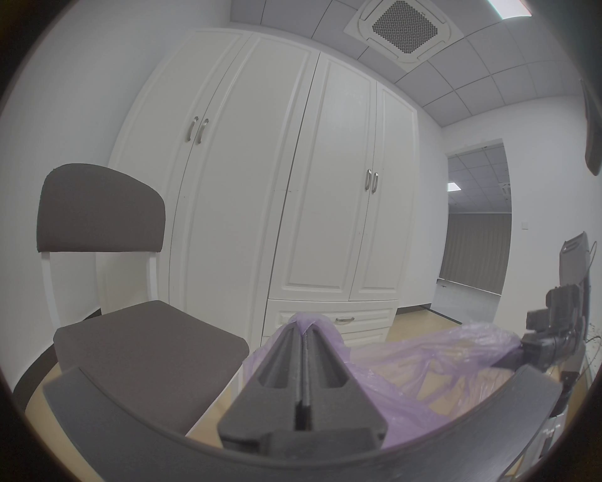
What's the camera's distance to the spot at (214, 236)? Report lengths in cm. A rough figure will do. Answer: Around 55 cm
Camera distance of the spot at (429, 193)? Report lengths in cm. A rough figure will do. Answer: Around 171 cm
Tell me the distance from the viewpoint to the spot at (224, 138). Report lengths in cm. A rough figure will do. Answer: Around 52 cm
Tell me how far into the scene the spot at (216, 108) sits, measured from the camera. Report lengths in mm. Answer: Around 490 mm
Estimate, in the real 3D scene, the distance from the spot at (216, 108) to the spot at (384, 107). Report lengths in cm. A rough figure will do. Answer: Around 92 cm
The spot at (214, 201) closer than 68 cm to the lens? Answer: Yes
